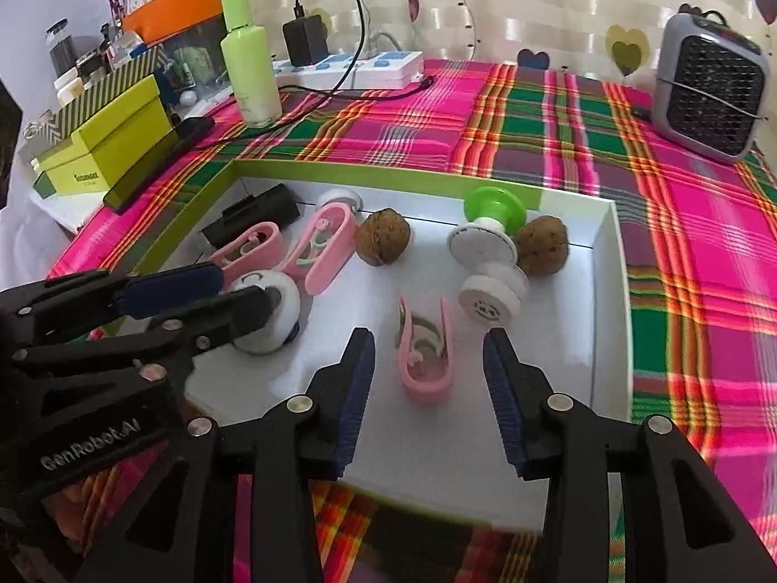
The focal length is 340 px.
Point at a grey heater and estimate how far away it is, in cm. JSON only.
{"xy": [702, 115], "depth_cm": 21.7}
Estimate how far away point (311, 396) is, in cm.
7.8
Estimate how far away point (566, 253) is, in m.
0.153
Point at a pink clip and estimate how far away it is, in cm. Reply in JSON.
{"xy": [423, 344], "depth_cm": 13.9}
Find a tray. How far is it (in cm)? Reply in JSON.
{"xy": [426, 458], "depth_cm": 11.4}
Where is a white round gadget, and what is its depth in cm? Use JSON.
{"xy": [281, 329], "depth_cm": 14.3}
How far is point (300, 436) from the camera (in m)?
0.067
